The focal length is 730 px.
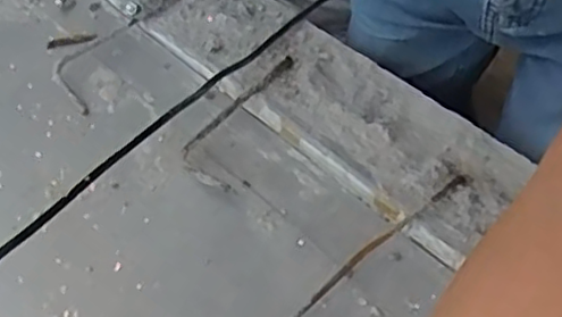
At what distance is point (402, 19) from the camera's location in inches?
27.65

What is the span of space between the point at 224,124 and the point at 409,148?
6.43 inches

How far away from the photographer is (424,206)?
58.8 cm

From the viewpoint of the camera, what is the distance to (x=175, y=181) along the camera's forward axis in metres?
0.630

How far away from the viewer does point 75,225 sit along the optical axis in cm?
58.0

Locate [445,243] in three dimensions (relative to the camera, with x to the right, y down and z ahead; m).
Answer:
(0.124, 0.064, 0.569)

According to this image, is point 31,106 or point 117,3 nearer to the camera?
point 31,106

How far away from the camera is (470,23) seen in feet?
2.174

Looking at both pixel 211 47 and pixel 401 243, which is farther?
pixel 211 47

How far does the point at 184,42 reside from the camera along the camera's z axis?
0.724m

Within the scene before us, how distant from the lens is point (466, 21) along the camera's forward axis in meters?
0.663

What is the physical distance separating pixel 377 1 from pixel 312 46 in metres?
0.075

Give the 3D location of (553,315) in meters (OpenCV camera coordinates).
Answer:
(0.105, 0.060, 0.297)

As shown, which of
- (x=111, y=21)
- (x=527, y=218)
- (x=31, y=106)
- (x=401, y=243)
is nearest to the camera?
(x=527, y=218)

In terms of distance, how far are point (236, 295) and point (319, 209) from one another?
10.2 centimetres

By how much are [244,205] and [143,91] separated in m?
0.170

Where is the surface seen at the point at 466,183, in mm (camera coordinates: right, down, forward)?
(148, 20, 602)

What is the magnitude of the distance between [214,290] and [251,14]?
0.313 meters

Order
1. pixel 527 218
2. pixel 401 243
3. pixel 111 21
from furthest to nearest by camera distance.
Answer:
pixel 111 21 > pixel 401 243 > pixel 527 218

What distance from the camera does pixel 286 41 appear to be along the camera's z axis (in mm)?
716

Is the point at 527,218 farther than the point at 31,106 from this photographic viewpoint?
No

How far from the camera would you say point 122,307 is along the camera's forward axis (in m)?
0.545

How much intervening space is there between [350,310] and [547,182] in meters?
0.266
